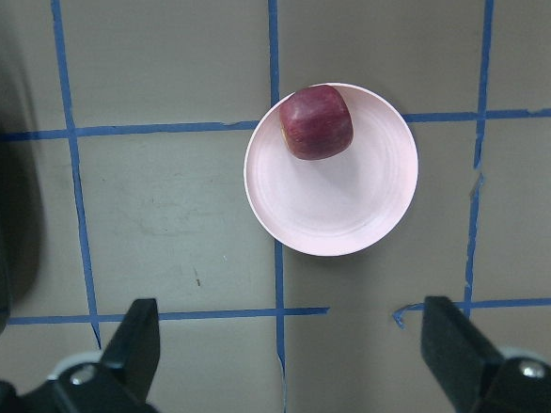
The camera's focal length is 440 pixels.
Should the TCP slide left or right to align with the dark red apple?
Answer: Right.
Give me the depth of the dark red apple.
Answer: 17.1 inches.
